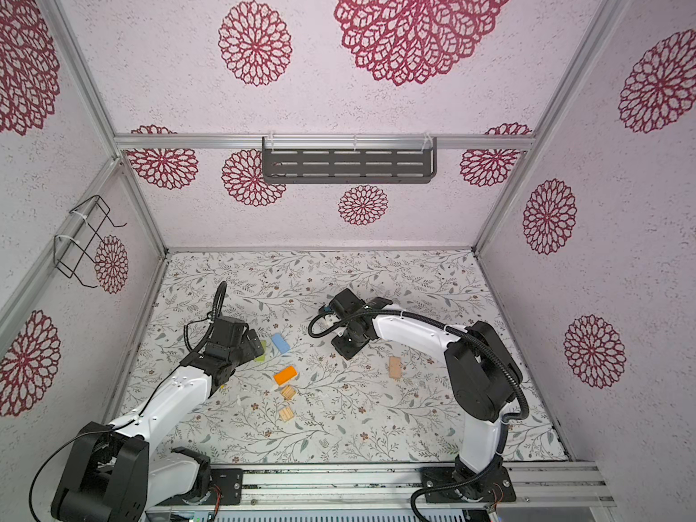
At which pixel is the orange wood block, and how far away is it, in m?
(281, 377), 0.926 m
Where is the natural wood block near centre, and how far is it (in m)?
(288, 392), 0.884 m
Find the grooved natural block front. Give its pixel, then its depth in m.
(286, 413), 0.851 m
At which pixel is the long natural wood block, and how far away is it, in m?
(394, 362), 0.948 m
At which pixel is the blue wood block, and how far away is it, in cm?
(282, 344), 98.3 cm
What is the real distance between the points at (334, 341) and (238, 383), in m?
0.295
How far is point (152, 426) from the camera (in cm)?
46.5
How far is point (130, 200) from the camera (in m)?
1.072
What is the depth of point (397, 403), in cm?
88.2
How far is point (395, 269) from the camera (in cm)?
118.8
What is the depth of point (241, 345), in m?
0.804
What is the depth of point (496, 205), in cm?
112.6
